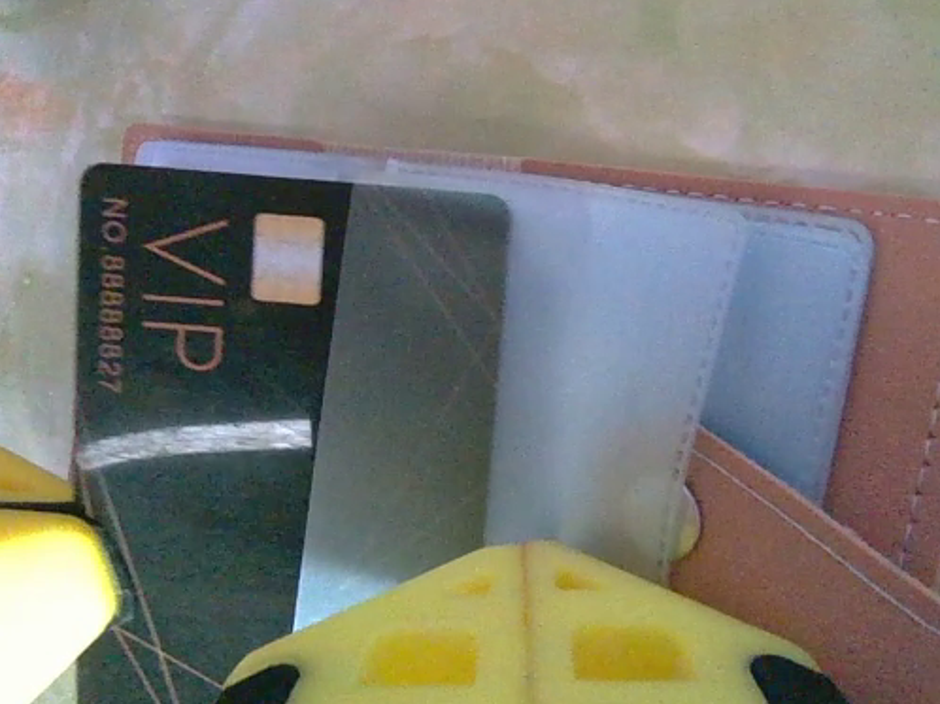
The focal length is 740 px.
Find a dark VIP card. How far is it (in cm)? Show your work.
Pixel: (289, 335)
Endpoints: (76, 453), (487, 465)
Size in the image = sqrt((487 - 76)^2 + (465 - 453)^2) = 411 px
Physical size: about 5.5 cm
Depth = focal length * physical size / size in the image = 740 * 5.5 / 411 = 9.9 cm
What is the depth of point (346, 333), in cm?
9.5
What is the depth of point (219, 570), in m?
0.10
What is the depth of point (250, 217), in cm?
9.3
